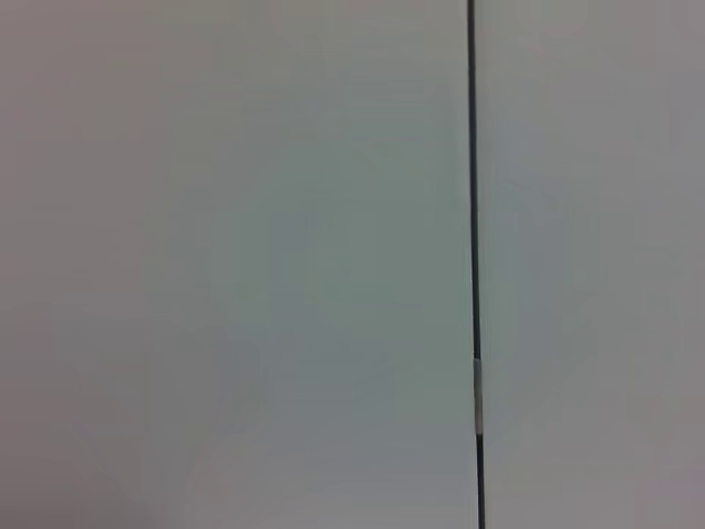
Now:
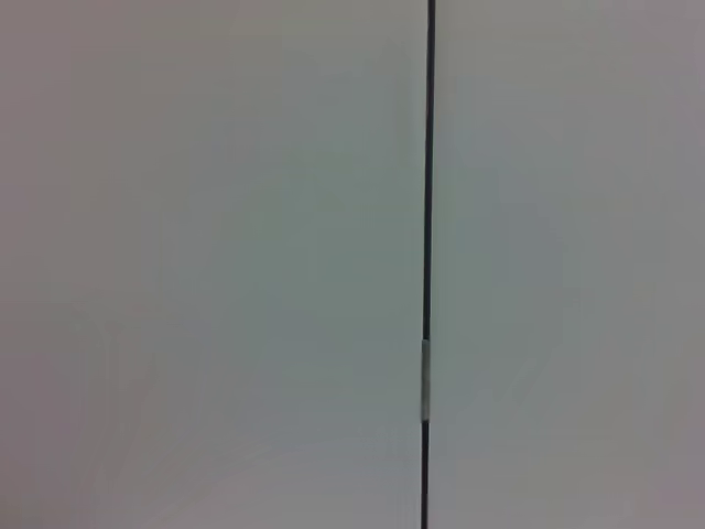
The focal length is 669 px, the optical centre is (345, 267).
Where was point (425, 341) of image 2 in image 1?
[476, 359]
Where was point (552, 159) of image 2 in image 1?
[588, 186]
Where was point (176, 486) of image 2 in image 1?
[249, 500]
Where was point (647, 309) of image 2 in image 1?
[685, 322]
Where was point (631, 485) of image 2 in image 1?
[679, 491]
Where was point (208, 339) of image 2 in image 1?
[275, 362]
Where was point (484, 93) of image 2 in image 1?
[522, 128]
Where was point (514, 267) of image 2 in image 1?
[558, 287]
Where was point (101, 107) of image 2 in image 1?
[177, 155]
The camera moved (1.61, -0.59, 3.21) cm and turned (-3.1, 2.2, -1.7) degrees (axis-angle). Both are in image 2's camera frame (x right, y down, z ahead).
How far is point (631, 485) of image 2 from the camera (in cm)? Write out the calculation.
In image 1: (679, 491)
Lens distortion: small
Without the rotation = (679, 491) rotated by (3.1, -2.2, 1.7) degrees = (636, 457)
Parallax in y = 457 - 485 = -28 px
Pixels from centre = 457 - 267 = 190 px
Depth = (focal length * move down - pixels from centre * move ahead) / parallax = (669 * (-0.59) - 190 * 3.21) / (-28) = (-394.71 - 609.9) / (-28) = -1004.61 / (-28) = 35.9 cm
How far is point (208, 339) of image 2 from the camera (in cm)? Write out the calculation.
In image 1: (275, 362)
Lens distortion: small
Without the rotation = (275, 362) rotated by (3.1, -2.2, 1.7) degrees = (247, 323)
Parallax in x = 247 - 208 = 39 px
Pixels from centre = 247 - 345 = -98 px
Depth = (focal length * move right - pixels from centre * move ahead) / parallax = (669 * 1.61 - (-98) * 3.21) / 39 = (1077.09 - (-314.58)) / 39 = 1391.67 / 39 = 35.7 cm
